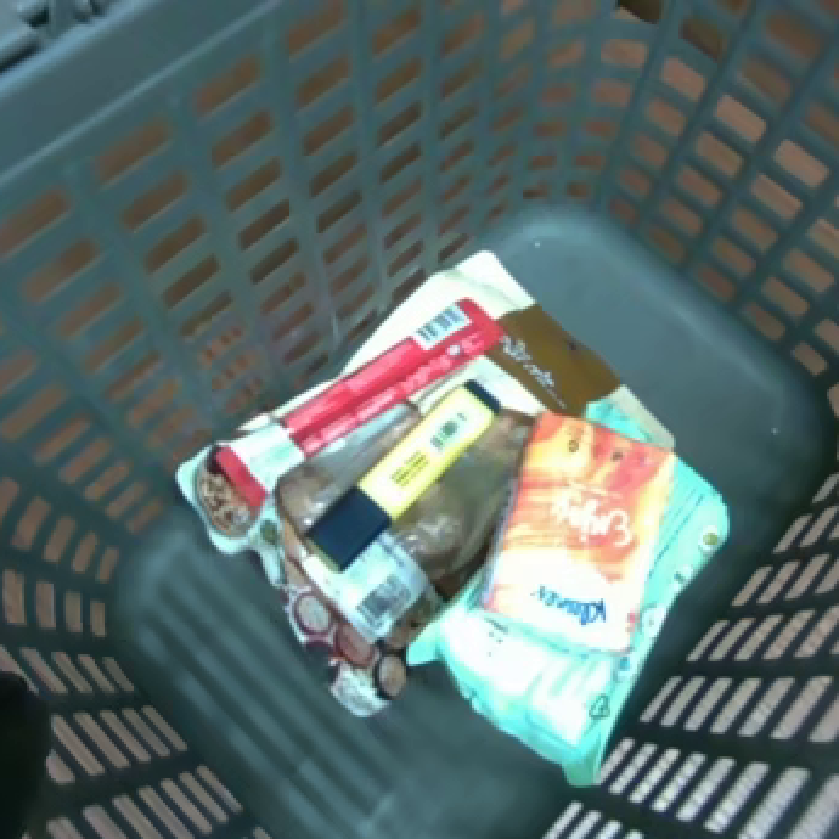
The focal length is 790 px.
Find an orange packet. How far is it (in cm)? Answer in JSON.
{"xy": [587, 507], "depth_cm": 28.1}
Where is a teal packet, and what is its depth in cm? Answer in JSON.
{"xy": [545, 689], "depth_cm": 28.0}
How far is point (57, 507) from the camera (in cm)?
31.4
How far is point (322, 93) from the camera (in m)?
0.273
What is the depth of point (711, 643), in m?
0.367
